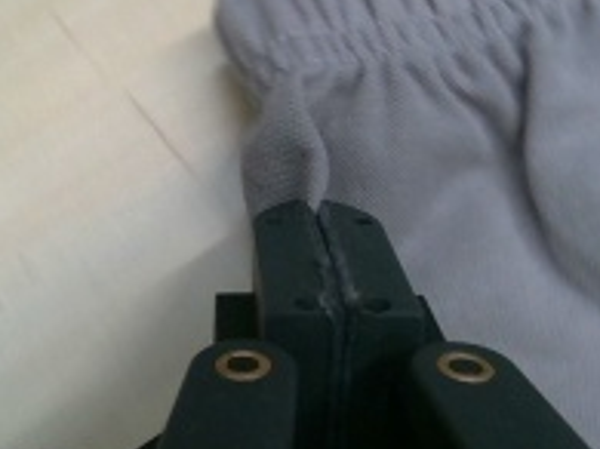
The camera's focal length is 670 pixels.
Query: Which is further off, the point at (x=170, y=72) or the point at (x=287, y=281)? Tell me briefly.
Result: That would be the point at (x=170, y=72).
Query: Camera-to-point at (x=521, y=112) range, in millimetres? A rough figure will do. Tell me briefly.
Result: Close to 148mm.
Query: the point at (x=413, y=124) or the point at (x=81, y=299) nearer to camera
Tell me briefly.
Result: The point at (x=81, y=299) is nearer the lens.
Query: depth from camera for the point at (x=583, y=136)
Give it in millimetres. A rough figure will do. Tell me briefly.
Result: Approximately 141mm.
Query: How far is the point at (x=250, y=146) from where the picture was taken, in millimetres? A rough figure will do. Tell me briefly.
Result: It's about 113mm away.
Query: How much distance lies between the point at (x=170, y=72) and the point at (x=250, y=146), point to point, in millimetres? A rough figure will do. Tell me briefly.
Result: Roughly 34mm.
